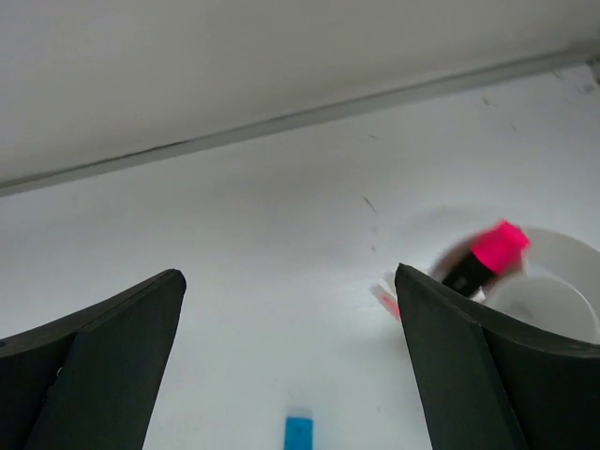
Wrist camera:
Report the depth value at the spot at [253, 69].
roughly 41.0 cm

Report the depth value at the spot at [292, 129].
roughly 46.6 cm

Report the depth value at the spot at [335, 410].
roughly 34.6 cm

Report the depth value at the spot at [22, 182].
roughly 55.7 cm

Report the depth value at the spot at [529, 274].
roughly 24.3 cm

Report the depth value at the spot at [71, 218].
roughly 50.0 cm

